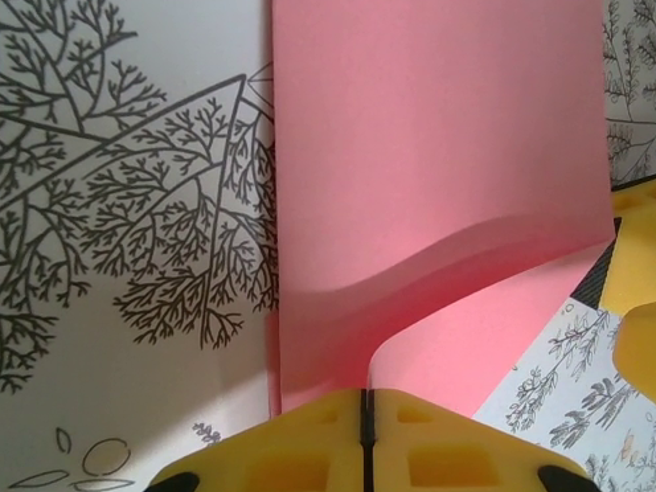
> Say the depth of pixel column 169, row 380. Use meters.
Around 0.093 meters.
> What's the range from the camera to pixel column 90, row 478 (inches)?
Around 3.5 inches.
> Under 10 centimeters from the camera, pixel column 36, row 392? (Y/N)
Y.
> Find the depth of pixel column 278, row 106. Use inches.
Around 3.5 inches.
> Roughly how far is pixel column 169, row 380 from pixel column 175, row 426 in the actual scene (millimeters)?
Around 10 millimeters.
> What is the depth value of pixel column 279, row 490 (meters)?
Around 0.072 meters.
